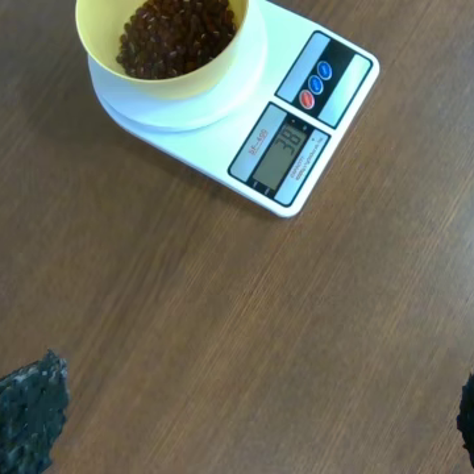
Query: What's the straight-line gap from fingertip to the white scale located at (x=257, y=132)? A rough figure will do.
Result: About 0.26 metres.
Query: How far must the end effector travel sideways and vertically to aim directly at the pale-yellow bowl located at (x=95, y=34)? A rough figure will do.
Result: 0.12 metres left; 0.07 metres up.
Query: If the gripper moves 0.5 metres in the direction it points, is it still short of the pale-yellow bowl located at (x=95, y=34), or not?
Result: No.
